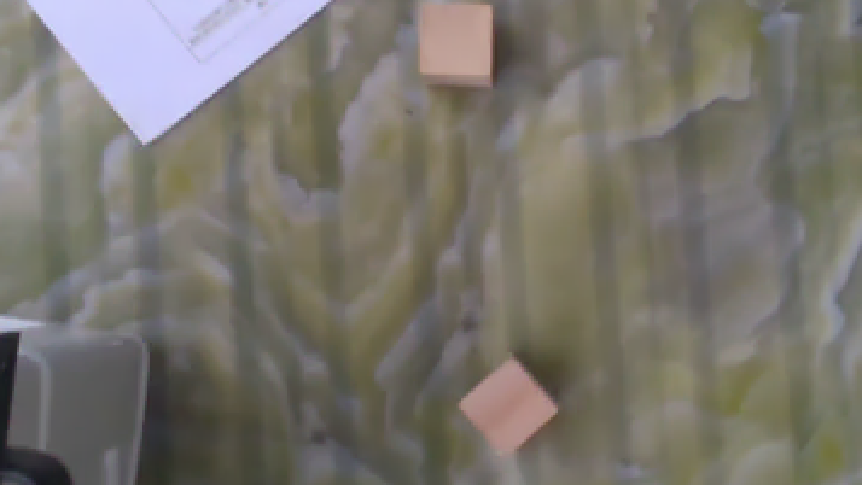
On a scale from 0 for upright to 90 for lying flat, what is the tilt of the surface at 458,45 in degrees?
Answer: 86 deg.
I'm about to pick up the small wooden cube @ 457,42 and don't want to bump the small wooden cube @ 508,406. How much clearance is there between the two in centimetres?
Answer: 11 cm.
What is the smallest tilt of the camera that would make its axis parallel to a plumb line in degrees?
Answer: 6 deg.
